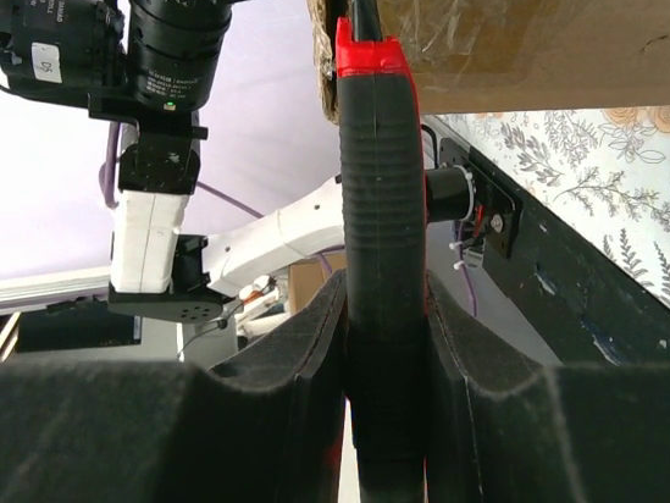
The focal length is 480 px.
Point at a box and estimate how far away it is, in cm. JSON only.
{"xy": [516, 14], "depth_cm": 12.3}
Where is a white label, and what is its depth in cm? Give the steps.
Pixel: (44, 54)
Opposite edges: (44, 44), (48, 81)
Apparent size = sqrt((48 - 44)^2 + (81 - 44)^2) = 37 px
Real size: about 2.3 cm
Distance = focal length * real size / apparent size = 480 * 2.3 / 37 = 29.8 cm
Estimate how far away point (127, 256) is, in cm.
46.6
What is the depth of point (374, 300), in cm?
9.7
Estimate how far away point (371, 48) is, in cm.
8.8
